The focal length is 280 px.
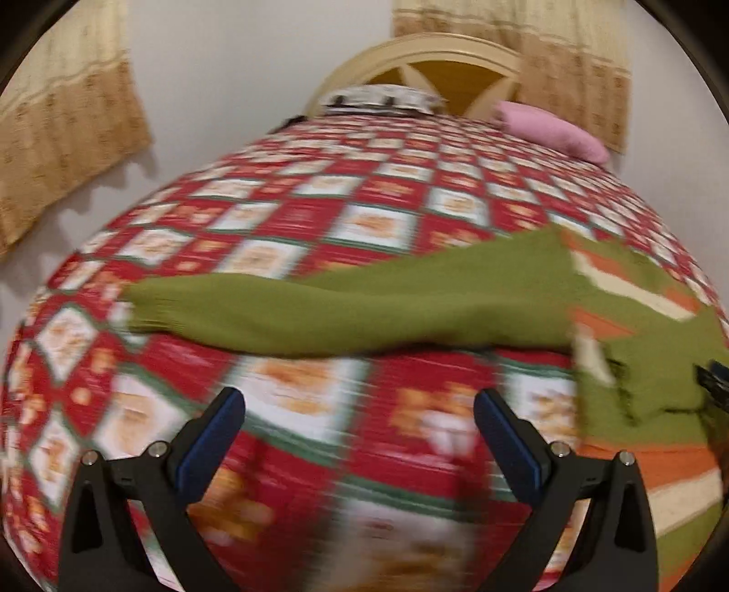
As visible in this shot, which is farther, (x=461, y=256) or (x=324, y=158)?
(x=324, y=158)

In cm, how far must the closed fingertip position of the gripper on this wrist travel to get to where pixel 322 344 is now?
5.0

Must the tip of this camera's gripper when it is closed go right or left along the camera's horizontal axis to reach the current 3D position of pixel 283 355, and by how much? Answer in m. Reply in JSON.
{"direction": "left", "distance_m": 0.048}

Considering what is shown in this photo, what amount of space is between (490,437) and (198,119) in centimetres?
189.8

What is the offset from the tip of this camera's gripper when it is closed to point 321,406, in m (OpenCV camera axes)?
(-0.020, 0.021, 0.023)

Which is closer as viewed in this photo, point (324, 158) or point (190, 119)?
point (324, 158)

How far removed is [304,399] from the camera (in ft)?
0.513

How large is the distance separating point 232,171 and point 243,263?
0.404 meters

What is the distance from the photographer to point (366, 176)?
15.62 inches

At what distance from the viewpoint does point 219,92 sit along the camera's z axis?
1220 millimetres

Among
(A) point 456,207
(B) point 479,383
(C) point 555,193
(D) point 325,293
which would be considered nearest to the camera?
(B) point 479,383

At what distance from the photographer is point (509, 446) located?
0.073 meters

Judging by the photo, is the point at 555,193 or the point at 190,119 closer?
the point at 555,193

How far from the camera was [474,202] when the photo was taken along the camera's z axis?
34.4 centimetres

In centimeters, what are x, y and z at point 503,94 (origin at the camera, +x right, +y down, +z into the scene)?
(81.3, -119.0, 102.5)

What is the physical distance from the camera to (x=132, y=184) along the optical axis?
0.952 metres

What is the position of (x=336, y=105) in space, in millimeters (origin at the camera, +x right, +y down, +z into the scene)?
(-98, -1039, 1138)

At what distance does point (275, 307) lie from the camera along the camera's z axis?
0.183 meters

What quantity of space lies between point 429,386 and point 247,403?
4.36 inches

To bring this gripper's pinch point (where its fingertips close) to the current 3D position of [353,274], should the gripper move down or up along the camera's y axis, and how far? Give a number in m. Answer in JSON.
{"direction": "up", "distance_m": 0.064}

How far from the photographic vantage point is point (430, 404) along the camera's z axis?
151mm

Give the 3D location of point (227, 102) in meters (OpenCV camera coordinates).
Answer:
(-0.859, -1.386, 1.327)

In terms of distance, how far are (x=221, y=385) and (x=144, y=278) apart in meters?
0.203

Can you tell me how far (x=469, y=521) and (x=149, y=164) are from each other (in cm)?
168.6

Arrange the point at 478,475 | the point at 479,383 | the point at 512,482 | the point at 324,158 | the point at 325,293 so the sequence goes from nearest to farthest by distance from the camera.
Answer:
the point at 512,482
the point at 478,475
the point at 479,383
the point at 325,293
the point at 324,158

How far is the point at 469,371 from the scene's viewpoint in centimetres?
16.5

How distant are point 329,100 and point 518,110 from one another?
0.930 metres
